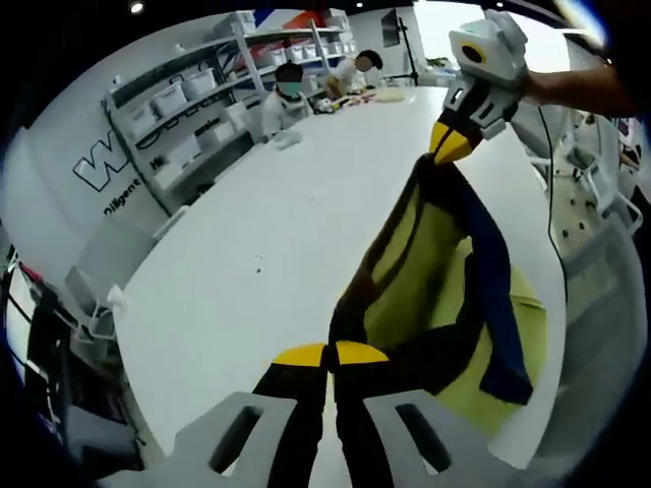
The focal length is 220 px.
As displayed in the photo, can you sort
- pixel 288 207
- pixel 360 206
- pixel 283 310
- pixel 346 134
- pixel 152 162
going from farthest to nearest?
pixel 152 162, pixel 346 134, pixel 288 207, pixel 360 206, pixel 283 310

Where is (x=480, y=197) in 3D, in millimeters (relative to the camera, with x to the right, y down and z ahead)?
(337, -102, 390)

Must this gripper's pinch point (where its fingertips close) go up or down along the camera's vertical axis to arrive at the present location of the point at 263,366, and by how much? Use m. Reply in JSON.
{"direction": "down", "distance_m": 0.138}

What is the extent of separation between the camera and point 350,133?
2.622 feet

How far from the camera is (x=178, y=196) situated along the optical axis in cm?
188.6

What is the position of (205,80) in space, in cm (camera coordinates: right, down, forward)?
(-117.5, -154.2, 135.5)

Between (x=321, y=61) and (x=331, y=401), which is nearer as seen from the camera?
(x=331, y=401)

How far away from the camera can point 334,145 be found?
2.434ft

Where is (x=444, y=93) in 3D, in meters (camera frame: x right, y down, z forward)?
(0.811, -1.067, 1.098)

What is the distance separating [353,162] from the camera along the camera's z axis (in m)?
0.62

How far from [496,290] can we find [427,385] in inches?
6.38

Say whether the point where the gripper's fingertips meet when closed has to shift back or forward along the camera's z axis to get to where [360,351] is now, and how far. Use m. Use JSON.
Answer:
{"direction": "back", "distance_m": 0.033}

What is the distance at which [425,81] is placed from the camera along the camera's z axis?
85.88 inches

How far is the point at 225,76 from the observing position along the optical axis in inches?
75.58

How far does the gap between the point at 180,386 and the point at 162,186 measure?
5.784 feet

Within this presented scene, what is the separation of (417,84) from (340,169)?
1843 mm

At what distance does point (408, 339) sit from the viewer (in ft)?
0.83

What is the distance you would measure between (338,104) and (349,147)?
62.2cm

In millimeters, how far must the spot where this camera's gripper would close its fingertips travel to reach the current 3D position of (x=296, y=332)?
211

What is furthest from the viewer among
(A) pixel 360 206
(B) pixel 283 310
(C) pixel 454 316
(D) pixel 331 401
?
(A) pixel 360 206

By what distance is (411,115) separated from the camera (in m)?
0.83

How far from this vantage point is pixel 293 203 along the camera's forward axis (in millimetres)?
546

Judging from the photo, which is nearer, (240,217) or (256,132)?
(240,217)

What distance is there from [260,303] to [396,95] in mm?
1438

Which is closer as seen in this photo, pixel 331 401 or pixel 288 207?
pixel 331 401

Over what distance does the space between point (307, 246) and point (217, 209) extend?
0.43 metres

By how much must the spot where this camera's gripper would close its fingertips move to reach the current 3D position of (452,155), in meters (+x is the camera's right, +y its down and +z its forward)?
(0.126, -0.140, 0.056)
